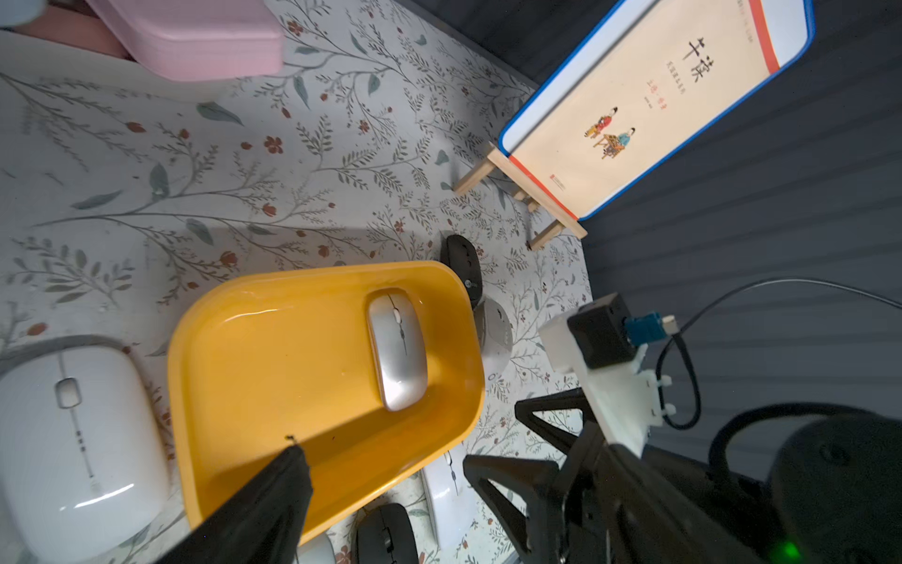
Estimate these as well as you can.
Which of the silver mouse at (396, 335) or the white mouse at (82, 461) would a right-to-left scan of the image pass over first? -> The silver mouse.
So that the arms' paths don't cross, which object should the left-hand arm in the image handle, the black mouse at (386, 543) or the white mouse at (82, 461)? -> The white mouse.
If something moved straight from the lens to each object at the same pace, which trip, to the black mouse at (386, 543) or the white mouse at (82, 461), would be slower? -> The black mouse.
